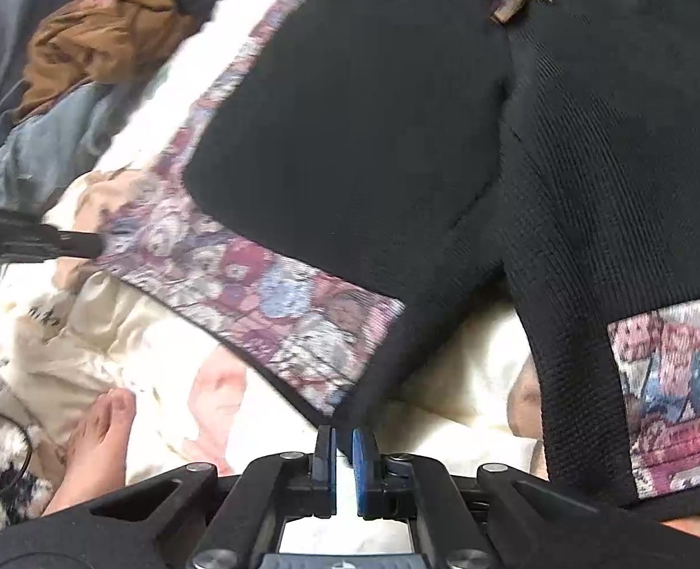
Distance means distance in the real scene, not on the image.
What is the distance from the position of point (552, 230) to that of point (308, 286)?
0.426ft

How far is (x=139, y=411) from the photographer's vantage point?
0.864 ft

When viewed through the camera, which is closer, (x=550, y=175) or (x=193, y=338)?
(x=550, y=175)

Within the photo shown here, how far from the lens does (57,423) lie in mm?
301

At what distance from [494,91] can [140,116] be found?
17.46 inches

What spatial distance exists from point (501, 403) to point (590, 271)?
69mm

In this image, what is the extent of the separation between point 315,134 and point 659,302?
0.237 meters

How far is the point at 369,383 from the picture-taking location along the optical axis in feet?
0.628

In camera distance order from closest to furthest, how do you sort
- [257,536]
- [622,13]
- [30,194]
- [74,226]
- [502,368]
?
1. [257,536]
2. [502,368]
3. [622,13]
4. [74,226]
5. [30,194]

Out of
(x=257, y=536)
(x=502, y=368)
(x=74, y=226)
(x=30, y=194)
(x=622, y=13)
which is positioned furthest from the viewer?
(x=30, y=194)

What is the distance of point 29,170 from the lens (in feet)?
1.602

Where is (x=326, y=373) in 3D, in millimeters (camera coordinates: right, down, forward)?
(-12, 43, 206)

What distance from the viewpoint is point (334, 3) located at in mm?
373

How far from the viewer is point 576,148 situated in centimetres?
18.3

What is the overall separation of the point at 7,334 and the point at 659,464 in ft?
1.879

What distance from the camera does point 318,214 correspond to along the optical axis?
255 mm

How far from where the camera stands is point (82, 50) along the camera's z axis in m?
0.462

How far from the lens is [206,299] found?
267mm

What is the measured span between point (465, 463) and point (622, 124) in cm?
18.8

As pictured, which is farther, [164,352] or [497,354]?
[164,352]

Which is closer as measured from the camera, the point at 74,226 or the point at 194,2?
the point at 74,226

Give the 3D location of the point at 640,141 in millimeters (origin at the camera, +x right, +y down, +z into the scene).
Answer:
(148, -78, 176)

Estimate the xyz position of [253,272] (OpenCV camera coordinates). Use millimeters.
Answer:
(-59, -8, 258)
